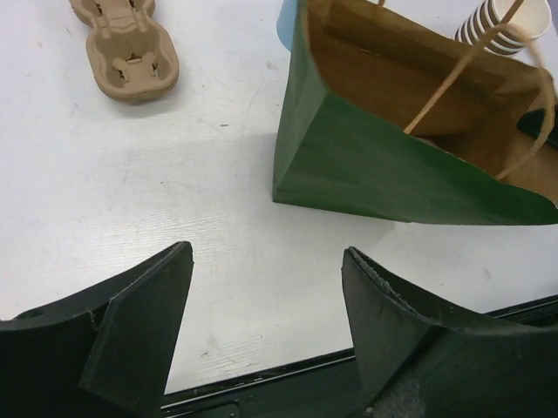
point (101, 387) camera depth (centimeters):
7.5
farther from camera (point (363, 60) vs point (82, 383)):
point (363, 60)
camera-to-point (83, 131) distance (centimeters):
46.0
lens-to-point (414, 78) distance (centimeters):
28.9
